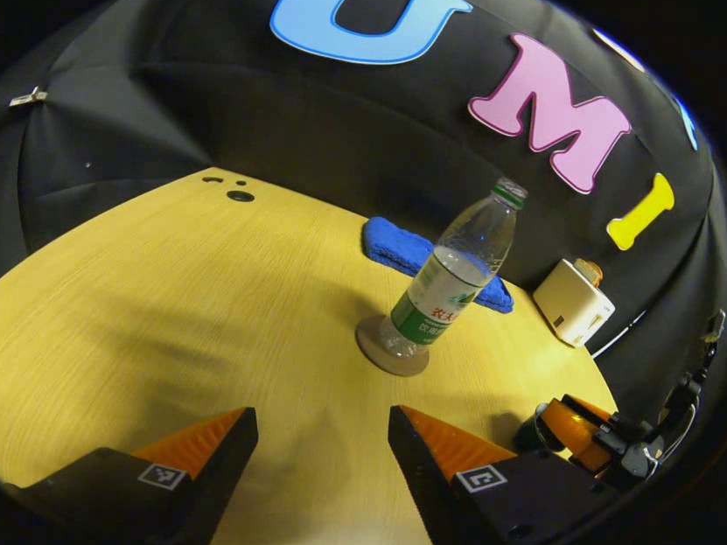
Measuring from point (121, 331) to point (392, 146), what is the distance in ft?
1.674

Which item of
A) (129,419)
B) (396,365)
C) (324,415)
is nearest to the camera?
(129,419)

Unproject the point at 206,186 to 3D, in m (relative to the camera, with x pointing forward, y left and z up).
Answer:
(0.431, 0.279, 0.183)

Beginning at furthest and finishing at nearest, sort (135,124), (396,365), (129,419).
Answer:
(135,124) > (396,365) > (129,419)

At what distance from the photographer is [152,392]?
133 mm

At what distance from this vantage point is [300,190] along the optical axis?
0.548 meters

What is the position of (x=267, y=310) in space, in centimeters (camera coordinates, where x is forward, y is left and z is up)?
(25.7, 9.3, -4.1)

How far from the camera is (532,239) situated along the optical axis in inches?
23.25

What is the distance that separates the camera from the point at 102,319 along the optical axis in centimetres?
14.9

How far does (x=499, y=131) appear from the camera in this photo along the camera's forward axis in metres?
0.422

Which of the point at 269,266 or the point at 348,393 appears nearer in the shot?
the point at 348,393

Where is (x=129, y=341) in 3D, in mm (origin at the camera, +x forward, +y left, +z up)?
(152, 176, -59)

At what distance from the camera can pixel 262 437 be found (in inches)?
5.83

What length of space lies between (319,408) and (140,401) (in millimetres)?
135

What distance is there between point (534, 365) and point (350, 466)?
38.3 cm

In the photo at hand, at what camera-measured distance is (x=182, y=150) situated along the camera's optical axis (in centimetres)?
44.6

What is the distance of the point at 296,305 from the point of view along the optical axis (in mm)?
280

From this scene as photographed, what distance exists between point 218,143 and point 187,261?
0.365 meters

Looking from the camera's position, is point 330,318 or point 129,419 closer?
point 129,419

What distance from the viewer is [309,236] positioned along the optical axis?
420 millimetres

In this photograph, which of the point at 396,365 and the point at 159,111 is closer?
the point at 396,365

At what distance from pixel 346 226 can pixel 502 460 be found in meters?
0.484

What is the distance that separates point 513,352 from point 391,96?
0.526 metres
